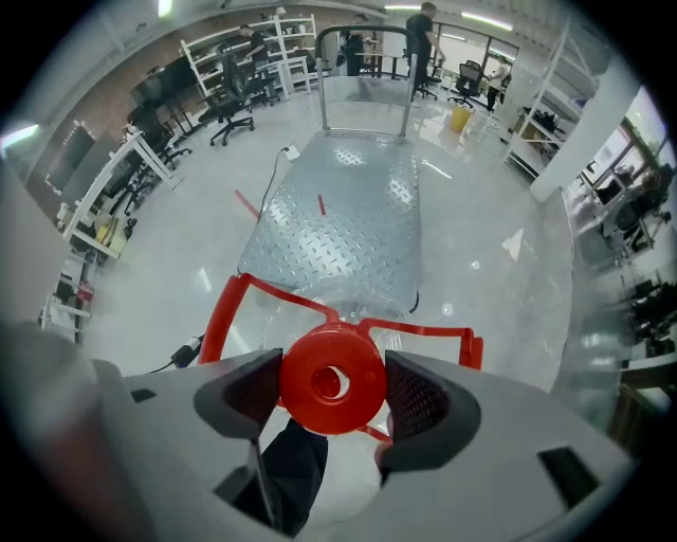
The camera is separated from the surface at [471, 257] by 0.692 metres.
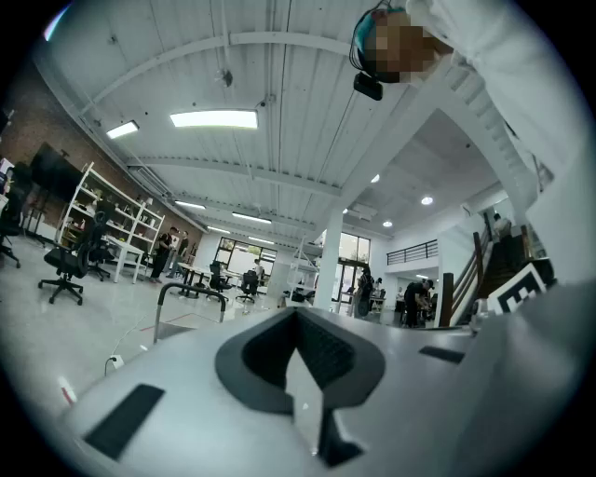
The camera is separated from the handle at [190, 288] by 0.886 metres.
